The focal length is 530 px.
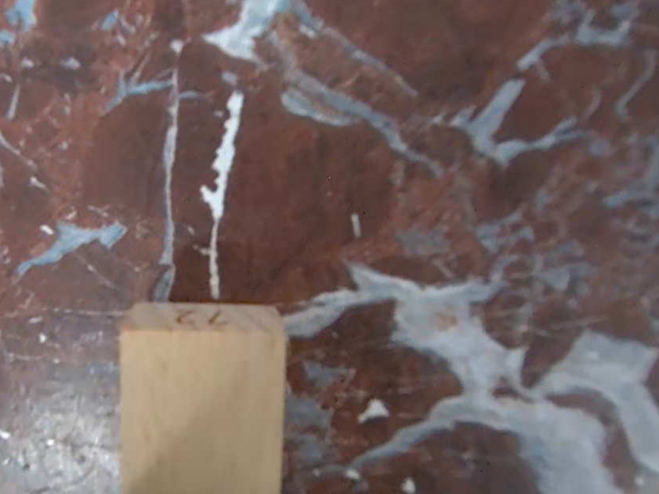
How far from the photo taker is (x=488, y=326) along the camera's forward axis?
9.7 cm

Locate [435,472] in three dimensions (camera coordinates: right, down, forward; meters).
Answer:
(0.016, 0.036, 0.100)

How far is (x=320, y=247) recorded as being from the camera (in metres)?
0.093

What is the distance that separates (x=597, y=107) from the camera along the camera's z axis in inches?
3.68

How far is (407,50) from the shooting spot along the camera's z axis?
3.52 inches

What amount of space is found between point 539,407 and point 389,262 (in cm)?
3.3

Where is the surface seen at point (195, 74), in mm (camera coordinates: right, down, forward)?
(-23, -27, 87)

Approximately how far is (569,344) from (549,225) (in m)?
0.018

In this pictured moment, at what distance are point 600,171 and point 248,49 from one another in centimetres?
5.7

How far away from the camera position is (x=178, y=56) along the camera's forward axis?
0.282 ft

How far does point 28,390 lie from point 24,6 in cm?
6.6

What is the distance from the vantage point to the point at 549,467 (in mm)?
102

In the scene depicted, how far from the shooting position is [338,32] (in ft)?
0.289

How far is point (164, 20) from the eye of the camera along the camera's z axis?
0.279 ft

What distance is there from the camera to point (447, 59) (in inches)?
3.55

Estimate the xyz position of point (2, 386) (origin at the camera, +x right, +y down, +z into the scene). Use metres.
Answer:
(-0.062, 0.025, 0.091)

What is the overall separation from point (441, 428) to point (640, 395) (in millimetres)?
30

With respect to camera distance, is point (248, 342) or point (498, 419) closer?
point (248, 342)
